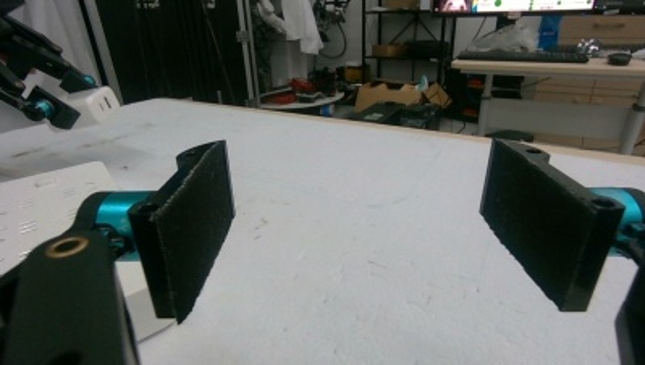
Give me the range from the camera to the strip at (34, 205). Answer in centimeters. 25.1 centimeters
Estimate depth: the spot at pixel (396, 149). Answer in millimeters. 402 millimeters
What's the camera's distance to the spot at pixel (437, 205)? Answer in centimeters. 28.5 centimeters
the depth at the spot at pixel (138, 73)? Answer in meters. 1.767 meters
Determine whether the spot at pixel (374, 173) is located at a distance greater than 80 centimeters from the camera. no
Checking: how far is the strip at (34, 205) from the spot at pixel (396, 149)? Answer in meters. 0.331 meters
